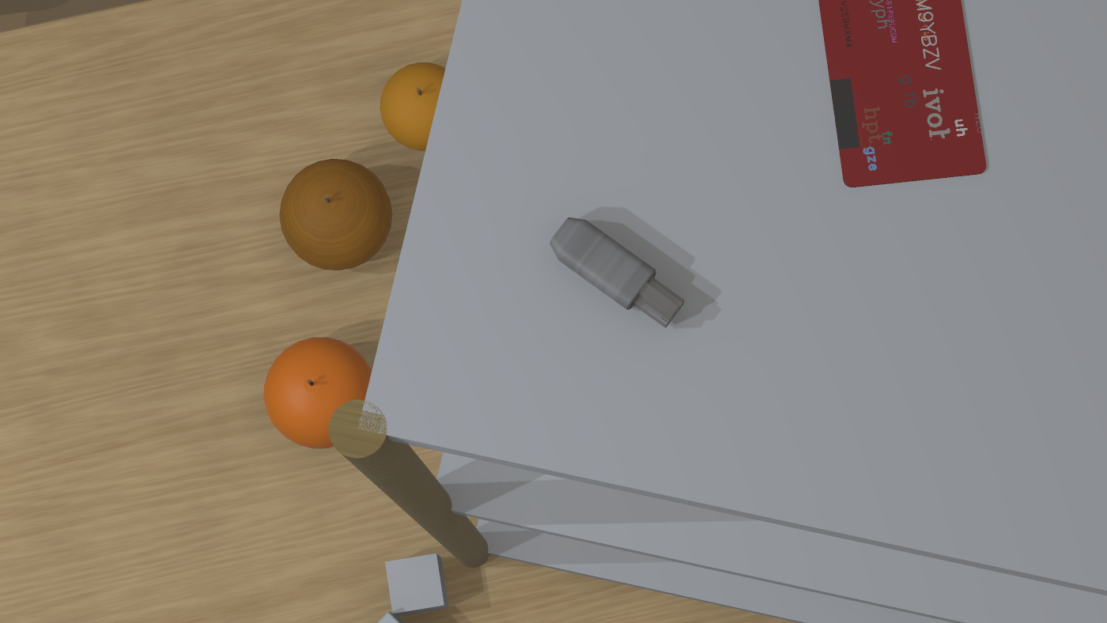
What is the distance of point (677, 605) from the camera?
4.031 feet

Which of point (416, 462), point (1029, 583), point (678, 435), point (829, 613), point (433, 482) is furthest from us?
point (829, 613)

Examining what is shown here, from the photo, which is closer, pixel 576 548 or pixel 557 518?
pixel 557 518

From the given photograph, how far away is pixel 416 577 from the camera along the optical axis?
1.205 metres

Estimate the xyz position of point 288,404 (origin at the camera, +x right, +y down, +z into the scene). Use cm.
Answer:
(-17.1, 6.0, 120.1)

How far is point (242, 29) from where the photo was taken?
132.2 centimetres

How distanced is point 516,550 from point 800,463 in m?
0.562

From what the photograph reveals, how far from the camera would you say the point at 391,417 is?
69.2cm

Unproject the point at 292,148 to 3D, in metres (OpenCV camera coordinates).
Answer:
(-0.182, -0.114, 1.303)

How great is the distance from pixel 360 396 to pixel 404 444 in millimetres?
466

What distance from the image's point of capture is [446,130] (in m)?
0.714

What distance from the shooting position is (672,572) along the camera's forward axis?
121.7 cm

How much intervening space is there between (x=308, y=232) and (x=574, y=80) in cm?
53.6

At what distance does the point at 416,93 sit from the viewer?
1249 mm

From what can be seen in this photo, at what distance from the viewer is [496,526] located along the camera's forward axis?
1.228 metres

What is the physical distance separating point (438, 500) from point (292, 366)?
33.5 centimetres

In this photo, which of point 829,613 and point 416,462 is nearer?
point 416,462
